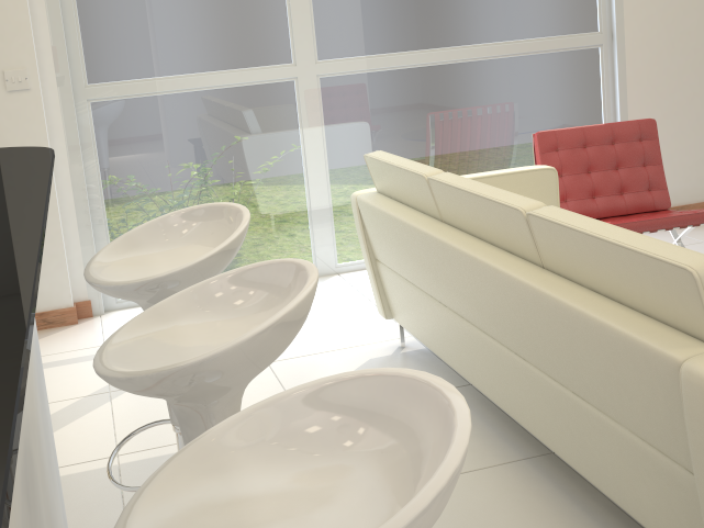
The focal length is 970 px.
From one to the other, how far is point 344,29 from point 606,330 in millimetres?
3693

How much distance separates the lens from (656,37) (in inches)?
239

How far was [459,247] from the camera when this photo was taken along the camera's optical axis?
3112 millimetres

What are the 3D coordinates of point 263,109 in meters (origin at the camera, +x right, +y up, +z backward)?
(-0.51, 0.89, -5.55)

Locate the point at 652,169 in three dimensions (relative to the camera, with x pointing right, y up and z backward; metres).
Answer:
(1.63, 0.51, -5.24)

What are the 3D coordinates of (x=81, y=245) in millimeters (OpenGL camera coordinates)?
(-1487, 104, -5363)

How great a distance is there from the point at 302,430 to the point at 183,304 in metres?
0.76

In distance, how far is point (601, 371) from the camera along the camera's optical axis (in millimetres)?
2387

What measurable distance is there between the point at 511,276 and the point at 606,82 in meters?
3.75

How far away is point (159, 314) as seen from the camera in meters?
2.03

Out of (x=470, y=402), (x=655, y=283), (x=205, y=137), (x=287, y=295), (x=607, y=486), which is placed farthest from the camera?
(x=205, y=137)

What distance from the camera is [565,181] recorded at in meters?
5.15

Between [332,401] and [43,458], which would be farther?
[43,458]

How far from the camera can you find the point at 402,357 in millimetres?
4342

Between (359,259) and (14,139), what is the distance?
82.3 inches

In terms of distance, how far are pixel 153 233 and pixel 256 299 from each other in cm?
82

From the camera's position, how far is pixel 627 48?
6037 mm

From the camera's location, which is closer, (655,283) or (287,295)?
(287,295)

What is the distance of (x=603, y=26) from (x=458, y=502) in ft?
12.9

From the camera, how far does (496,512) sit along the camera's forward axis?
296cm

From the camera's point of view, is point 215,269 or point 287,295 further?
point 215,269

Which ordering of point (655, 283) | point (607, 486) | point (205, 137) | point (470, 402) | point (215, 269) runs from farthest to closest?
point (205, 137), point (470, 402), point (607, 486), point (215, 269), point (655, 283)

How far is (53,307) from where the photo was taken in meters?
5.30
